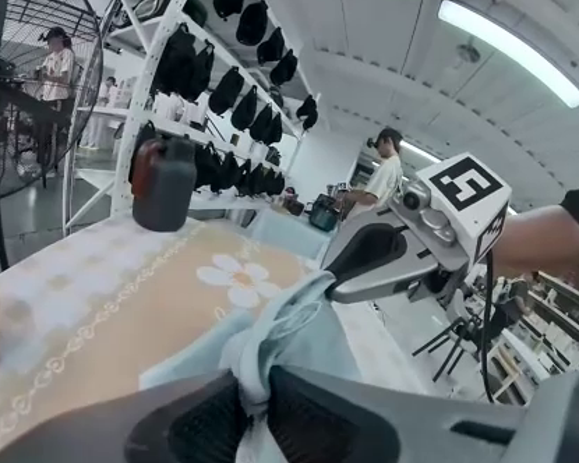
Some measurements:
Judge whether point column 388, row 269 lies more than 37 centimeters away from the camera. Return a boolean.
False
Compute the depth of point column 149, row 375 in camera coordinates. I need it in cm.
~11.7 centimeters.
How far away does point column 320, row 398 sit from the point where this was shot in cm?
~6.7 centimeters.
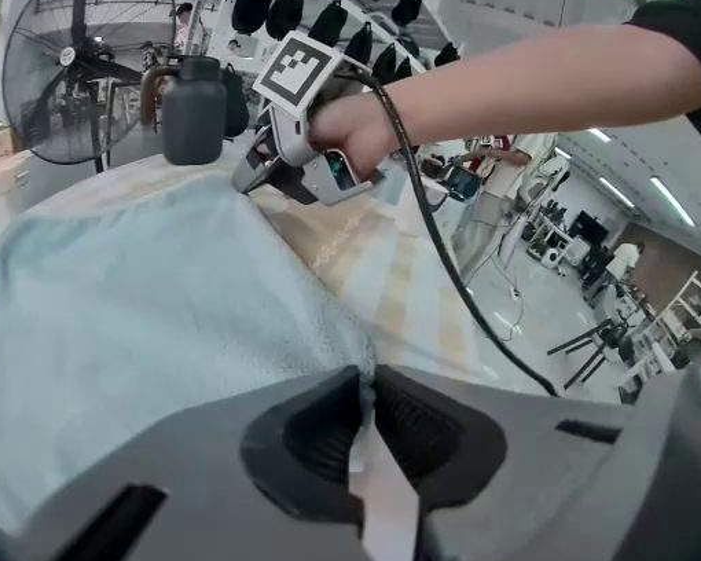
Judge whether point column 380, row 292 lies more than 10 centimeters away from the camera. Return a boolean.
True
Compute the depth of point column 349, row 263 in camera coordinates. I need it in cm.
~25.0 centimeters.
How far away does point column 355, row 217 sit from the point where this was shot in cm?
~34.6 centimeters.
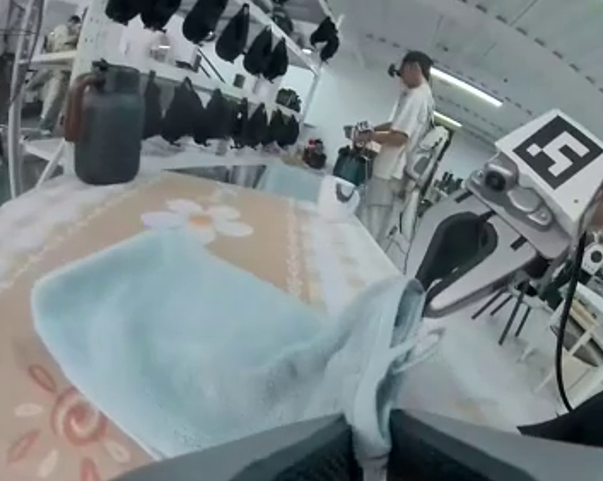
Judge whether point column 368, row 420 lies more than 4.5 centimeters away from the camera. Return a boolean.
True
Compute the depth of point column 388, row 266 in camera coordinates. I need it in cm.
~46.2 centimeters.
How far away does point column 451, row 355 sit from the point where this was shot in cm?
~26.4 centimeters.
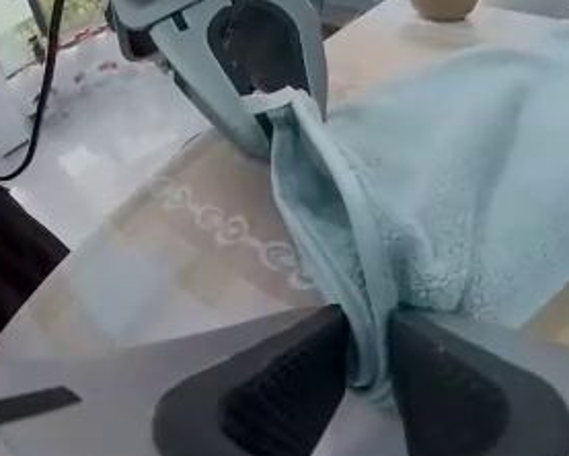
Judge whether point column 567, row 335 lies more than 4.7 centimeters away from the camera. Return a boolean.
True
Compute the depth of point column 153, row 272 in camera coordinates. I need it in cm.
~17.4 centimeters.
How far away does point column 337, row 282 sit from the point where this was shot in cm?
~11.8 centimeters.
